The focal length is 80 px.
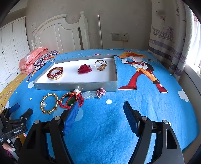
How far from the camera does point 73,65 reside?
31.6cm

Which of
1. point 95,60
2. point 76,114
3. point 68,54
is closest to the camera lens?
point 76,114

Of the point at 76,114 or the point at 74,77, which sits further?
the point at 74,77

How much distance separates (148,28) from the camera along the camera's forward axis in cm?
51.4

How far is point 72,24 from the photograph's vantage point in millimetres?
682

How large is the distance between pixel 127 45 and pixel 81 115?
0.80 m

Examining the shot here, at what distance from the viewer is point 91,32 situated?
0.74m

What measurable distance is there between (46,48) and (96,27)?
0.94m

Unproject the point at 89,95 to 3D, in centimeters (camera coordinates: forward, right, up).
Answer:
(17.3, -2.6, -2.7)

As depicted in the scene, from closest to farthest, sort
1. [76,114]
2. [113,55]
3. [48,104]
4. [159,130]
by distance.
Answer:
[159,130], [76,114], [48,104], [113,55]

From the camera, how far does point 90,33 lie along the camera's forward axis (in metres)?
0.75

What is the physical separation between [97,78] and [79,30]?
2.674ft

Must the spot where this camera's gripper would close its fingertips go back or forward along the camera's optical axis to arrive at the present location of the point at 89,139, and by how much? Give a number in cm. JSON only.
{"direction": "back", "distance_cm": 2.3}

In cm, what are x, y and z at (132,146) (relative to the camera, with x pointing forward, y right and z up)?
(8.7, 5.1, -10.2)

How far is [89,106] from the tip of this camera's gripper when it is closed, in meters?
0.04

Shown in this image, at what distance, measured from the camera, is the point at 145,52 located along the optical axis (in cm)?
44.1

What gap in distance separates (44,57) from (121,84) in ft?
2.94

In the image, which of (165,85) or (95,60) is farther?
(95,60)

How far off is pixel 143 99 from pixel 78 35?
3.054ft

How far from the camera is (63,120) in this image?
70 millimetres

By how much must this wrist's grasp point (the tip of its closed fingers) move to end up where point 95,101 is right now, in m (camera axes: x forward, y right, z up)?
(0.042, -0.013, -0.003)

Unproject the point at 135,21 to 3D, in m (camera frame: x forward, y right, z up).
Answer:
(0.521, 0.340, 0.600)

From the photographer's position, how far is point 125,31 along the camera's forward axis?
0.63 metres

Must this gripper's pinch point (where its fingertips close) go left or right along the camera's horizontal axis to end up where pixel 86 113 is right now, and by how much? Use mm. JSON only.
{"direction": "left", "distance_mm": 32}

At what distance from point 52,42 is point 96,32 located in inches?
29.71

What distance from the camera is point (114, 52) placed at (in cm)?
42.6

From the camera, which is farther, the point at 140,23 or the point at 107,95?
the point at 140,23
